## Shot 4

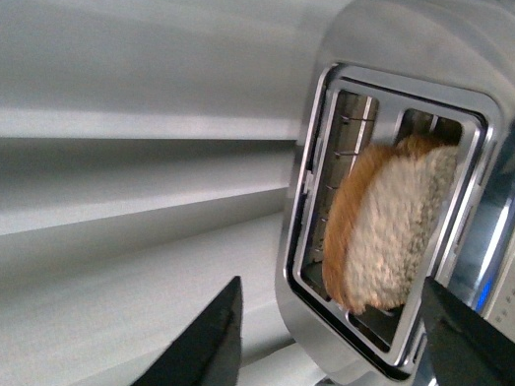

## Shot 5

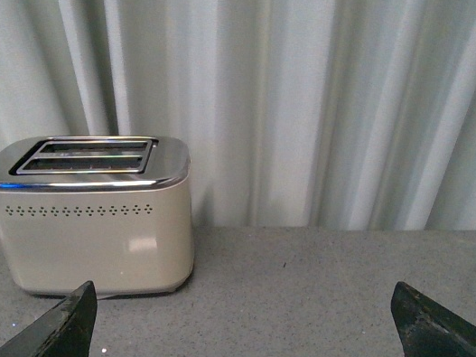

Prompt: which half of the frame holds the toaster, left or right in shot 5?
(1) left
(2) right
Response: (1)

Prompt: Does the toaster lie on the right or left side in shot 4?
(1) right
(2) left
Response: (1)

